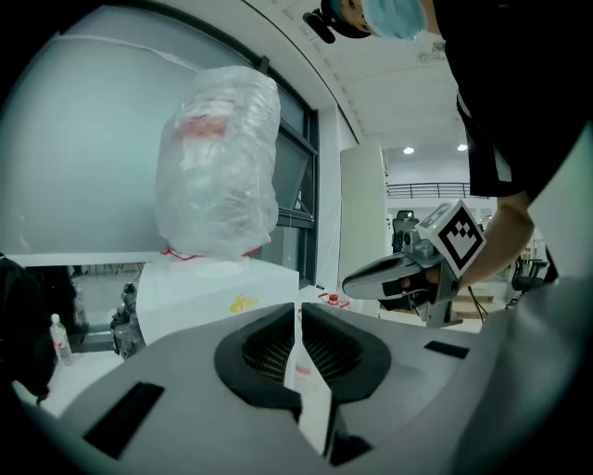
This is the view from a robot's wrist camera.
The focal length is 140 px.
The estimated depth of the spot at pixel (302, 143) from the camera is 134.8cm.
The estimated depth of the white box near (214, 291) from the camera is 17.3cm.
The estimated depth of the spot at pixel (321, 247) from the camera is 154.0cm.
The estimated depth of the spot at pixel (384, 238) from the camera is 115.8cm.
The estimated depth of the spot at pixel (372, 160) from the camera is 121.6cm.
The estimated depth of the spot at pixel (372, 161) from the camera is 121.8cm.
